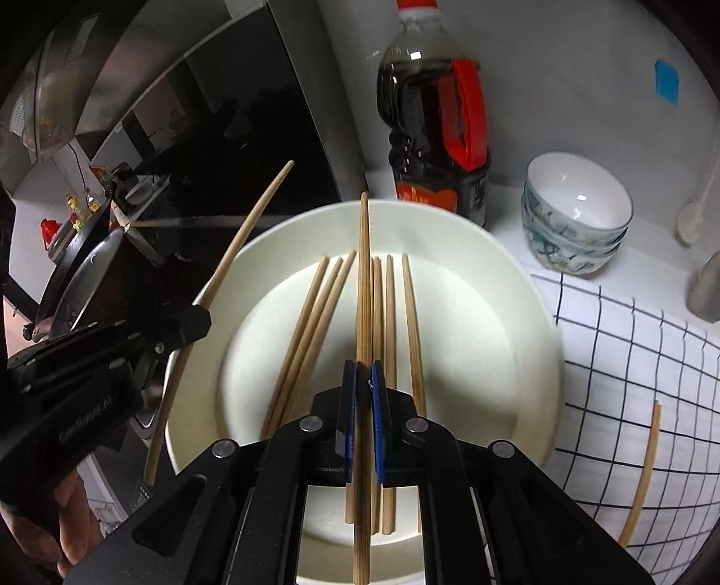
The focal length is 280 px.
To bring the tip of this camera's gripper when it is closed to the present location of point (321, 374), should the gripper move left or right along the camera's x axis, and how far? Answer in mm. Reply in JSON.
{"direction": "left", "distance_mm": 34}

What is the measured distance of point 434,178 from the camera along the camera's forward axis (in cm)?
21.6

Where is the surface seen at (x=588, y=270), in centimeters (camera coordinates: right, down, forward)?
(21.7, -3.5, 19.9)

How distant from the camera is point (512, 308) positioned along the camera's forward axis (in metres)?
0.182

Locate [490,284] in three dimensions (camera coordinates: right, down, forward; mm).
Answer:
(102, -18, 203)

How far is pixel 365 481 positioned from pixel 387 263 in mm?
204

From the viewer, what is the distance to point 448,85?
0.151 m

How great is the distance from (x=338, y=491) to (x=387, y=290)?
17.1cm

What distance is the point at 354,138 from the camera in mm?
312

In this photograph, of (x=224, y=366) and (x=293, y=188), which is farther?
(x=293, y=188)

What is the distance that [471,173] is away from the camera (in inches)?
8.16

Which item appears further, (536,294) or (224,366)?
(224,366)

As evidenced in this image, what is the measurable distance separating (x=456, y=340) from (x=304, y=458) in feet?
0.559

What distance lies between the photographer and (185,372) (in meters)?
0.202

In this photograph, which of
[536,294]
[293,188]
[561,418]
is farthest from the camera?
[293,188]

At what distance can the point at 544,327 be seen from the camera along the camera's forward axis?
0.144 meters

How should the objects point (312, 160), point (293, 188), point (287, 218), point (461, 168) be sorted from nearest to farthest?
point (461, 168) < point (312, 160) < point (293, 188) < point (287, 218)

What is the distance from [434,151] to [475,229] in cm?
7.9

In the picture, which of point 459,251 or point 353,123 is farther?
point 353,123

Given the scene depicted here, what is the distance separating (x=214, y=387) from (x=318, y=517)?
0.152 metres

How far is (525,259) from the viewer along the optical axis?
0.841 ft

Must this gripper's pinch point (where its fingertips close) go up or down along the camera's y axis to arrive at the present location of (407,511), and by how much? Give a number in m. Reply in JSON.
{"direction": "down", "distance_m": 0.102}

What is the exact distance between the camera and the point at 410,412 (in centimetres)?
9.0

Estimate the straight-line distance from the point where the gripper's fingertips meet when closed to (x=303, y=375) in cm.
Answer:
10.5

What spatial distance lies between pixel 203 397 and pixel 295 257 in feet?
0.541

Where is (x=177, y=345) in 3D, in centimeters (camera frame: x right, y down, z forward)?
(-8.9, 1.9, 11.2)

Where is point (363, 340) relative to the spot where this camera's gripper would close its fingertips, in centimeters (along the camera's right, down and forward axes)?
(0.0, -2.1, 0.3)
